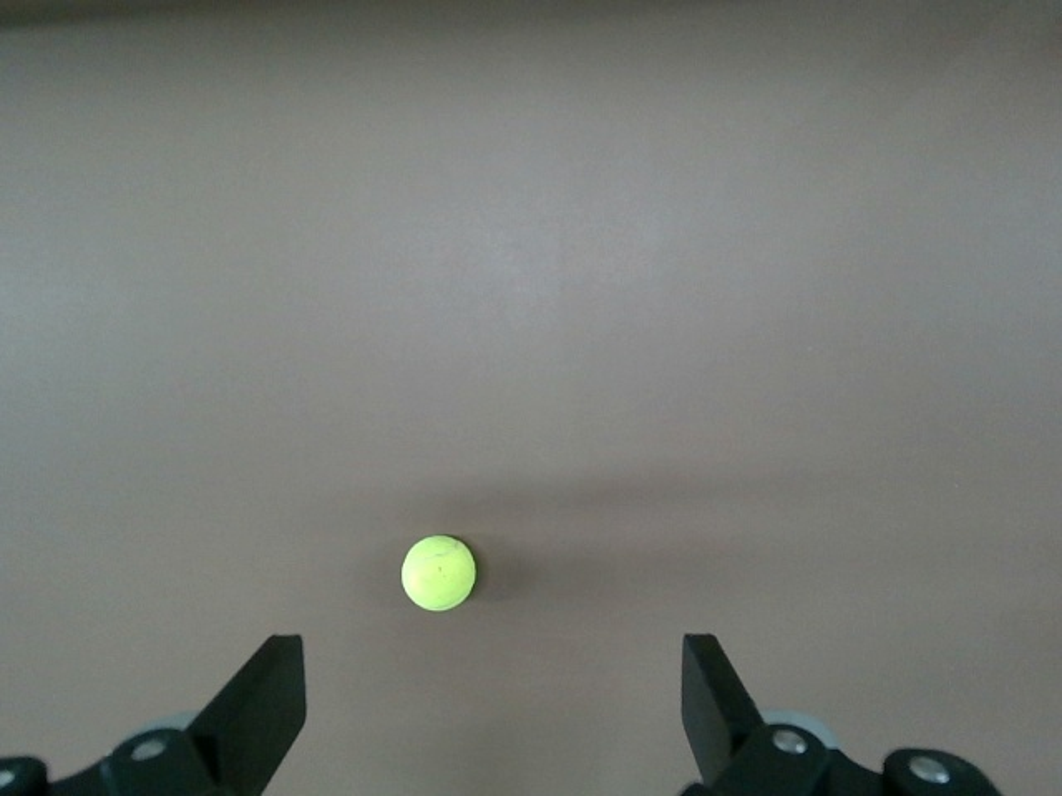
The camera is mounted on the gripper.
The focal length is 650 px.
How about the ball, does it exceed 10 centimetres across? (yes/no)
No

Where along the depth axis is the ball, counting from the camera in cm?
About 56.4 centimetres

